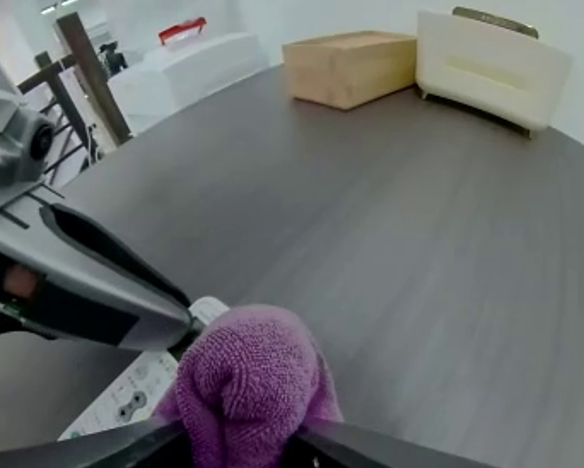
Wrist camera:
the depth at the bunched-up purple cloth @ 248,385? 6.9 centimetres.
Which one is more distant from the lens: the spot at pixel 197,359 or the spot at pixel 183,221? The spot at pixel 183,221.
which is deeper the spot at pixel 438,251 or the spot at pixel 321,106 The spot at pixel 321,106.
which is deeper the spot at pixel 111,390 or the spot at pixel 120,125 The spot at pixel 120,125.
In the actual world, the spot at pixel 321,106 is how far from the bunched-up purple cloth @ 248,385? 39.1 centimetres.
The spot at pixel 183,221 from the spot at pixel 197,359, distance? 17.0 centimetres.
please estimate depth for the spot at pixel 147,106 51.9 centimetres.
